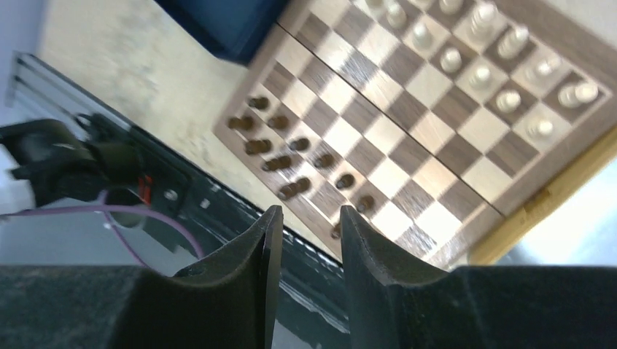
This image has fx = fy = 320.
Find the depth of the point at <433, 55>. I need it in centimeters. Maybe 27.9cm.
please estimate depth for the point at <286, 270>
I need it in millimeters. About 388mm.
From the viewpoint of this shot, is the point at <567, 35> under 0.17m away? no
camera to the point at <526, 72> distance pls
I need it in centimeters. It's about 25.3cm away.
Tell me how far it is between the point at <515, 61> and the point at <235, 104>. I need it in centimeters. Roughly 27.5cm.
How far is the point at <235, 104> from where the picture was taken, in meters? 0.361m from the camera.
